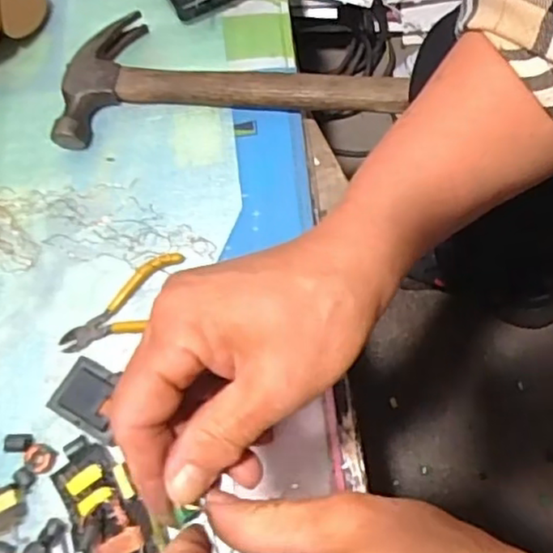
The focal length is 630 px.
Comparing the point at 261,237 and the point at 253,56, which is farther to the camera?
the point at 253,56

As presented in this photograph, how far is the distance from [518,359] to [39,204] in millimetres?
539

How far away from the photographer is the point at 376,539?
0.208 metres

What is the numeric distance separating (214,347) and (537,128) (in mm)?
168

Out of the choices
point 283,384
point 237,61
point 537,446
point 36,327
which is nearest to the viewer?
point 283,384

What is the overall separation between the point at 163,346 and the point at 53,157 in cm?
36.4

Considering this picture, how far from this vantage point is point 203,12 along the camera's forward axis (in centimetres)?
56.0

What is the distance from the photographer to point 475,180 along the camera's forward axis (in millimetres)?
263

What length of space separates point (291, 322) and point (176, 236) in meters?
0.288

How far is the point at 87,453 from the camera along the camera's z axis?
460 mm

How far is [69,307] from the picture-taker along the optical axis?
0.501m

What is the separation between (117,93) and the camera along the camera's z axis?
0.541 m

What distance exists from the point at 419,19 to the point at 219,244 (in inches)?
21.91

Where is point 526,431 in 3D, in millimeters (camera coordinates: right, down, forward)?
(283, 174, 712)

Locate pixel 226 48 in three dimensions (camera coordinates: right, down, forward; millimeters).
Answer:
(-44, -203, 554)

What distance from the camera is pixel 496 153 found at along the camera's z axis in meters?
0.265

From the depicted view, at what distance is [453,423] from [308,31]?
0.550 m

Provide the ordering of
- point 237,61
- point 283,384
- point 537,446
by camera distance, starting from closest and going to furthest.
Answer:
point 283,384, point 237,61, point 537,446

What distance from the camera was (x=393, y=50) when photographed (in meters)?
0.882

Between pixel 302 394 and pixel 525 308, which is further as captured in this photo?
pixel 525 308

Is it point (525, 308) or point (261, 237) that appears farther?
point (525, 308)

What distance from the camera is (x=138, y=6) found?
1.907 ft

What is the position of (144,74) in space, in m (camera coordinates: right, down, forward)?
(-0.111, -0.172, 0.536)
